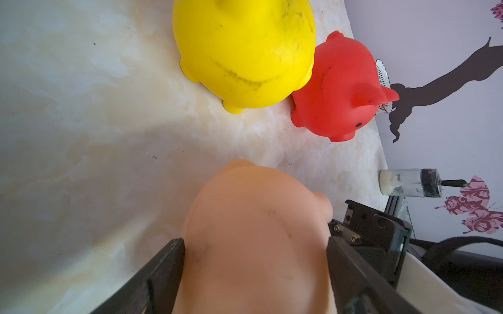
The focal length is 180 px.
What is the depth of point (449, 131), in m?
0.49
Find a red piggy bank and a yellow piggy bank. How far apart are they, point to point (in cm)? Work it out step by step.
Red piggy bank: at (339, 99), depth ~ 19.8 cm
Yellow piggy bank: at (247, 43), depth ~ 10.7 cm
Difference across the image ~ 10.1 cm
Depth difference = 19.8 - 10.7 = 9.1 cm
Total distance = sqrt(difference across the image**2 + depth difference**2) = sqrt(10.1**2 + 9.1**2) = 13.6 cm
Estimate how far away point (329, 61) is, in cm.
19.9
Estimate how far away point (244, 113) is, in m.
0.20
